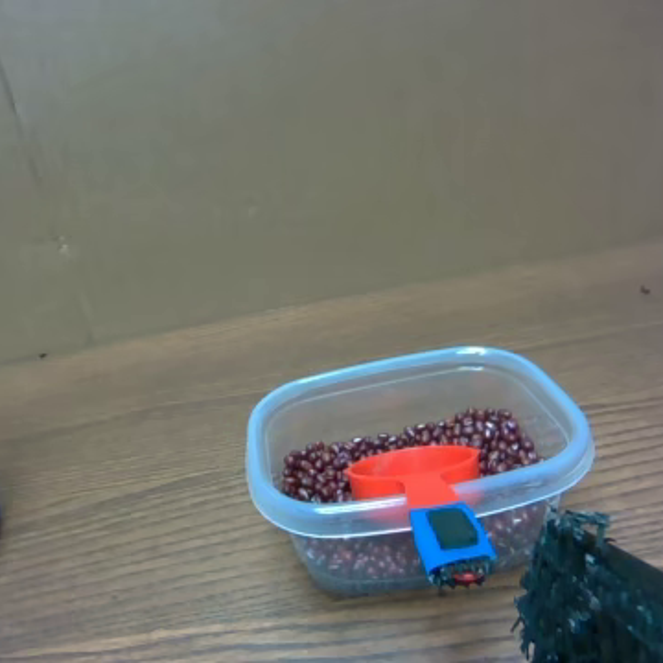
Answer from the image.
> What direction, left or right, puts the gripper in line with the orange scoop?
Right.
> Determine if the end effector, advanced 7 inches along its pointing direction, would still be short of the orange scoop.
No.
